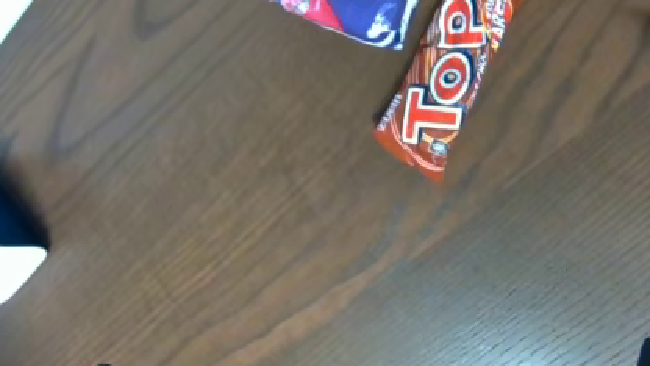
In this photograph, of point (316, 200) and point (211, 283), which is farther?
point (211, 283)

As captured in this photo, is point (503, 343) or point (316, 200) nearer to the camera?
point (503, 343)

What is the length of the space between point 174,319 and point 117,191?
11.1cm

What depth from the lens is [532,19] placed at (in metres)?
0.291

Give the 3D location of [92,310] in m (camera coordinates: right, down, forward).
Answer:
(-0.192, 0.106, 0.429)

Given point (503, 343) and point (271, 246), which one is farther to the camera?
point (271, 246)

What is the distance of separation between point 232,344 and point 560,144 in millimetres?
268

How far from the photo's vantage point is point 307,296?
0.354m

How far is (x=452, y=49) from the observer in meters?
0.291

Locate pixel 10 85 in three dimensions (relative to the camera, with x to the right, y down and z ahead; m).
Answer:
(-0.265, -0.082, 0.453)

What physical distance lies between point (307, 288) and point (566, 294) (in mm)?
169

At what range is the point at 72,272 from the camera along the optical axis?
0.436 m

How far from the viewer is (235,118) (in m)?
0.370

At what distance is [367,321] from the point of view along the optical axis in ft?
1.106

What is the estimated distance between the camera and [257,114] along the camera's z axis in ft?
1.193

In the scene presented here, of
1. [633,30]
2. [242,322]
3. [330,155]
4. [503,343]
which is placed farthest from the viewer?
[242,322]

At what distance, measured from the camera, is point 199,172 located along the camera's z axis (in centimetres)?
38.3

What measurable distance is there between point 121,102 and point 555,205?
32.5 centimetres

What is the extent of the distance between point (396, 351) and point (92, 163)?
281mm

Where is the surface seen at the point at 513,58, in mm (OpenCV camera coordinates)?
(112, -73, 296)

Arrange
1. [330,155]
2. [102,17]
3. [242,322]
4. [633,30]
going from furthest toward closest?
[102,17], [242,322], [330,155], [633,30]

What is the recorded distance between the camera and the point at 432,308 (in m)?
0.320

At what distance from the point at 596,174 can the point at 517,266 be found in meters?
0.070
